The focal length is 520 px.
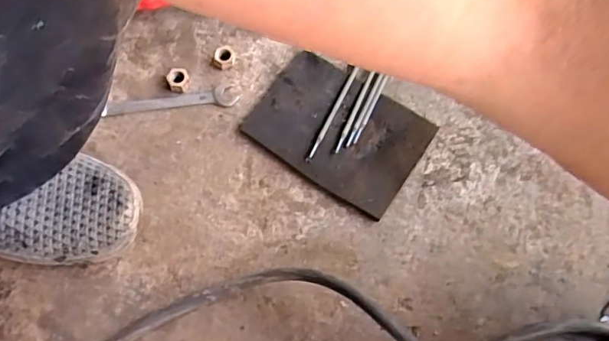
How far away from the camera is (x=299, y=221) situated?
0.521m

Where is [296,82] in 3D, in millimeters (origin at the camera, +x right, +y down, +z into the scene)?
(-9, -94, 556)

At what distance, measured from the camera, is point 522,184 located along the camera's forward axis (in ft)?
1.759

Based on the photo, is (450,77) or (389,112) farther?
(389,112)

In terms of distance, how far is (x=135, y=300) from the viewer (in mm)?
482

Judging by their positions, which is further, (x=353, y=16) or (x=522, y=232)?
(x=522, y=232)

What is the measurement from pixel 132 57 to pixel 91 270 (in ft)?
0.751

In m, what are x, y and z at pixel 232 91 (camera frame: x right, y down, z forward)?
(-0.077, -0.084, 0.554)

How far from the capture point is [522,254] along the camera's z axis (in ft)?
1.691

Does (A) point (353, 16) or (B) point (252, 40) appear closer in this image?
(A) point (353, 16)

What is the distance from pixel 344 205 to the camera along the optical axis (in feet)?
1.722

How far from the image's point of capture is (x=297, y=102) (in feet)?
1.807

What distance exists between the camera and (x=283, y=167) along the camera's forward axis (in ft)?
1.751

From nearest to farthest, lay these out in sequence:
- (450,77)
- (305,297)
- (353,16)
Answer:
(353,16), (450,77), (305,297)

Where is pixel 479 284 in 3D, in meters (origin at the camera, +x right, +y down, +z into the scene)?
(0.169, 0.111, 0.506)

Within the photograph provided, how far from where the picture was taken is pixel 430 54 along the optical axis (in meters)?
0.113

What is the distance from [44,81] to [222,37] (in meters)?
0.427

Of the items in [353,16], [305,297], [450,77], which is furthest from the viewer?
[305,297]

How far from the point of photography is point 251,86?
561 millimetres

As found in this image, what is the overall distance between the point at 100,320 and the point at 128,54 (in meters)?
0.277

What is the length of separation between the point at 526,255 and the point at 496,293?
0.050 m

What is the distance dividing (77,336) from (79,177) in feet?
0.470

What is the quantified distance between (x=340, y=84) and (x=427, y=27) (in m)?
0.457
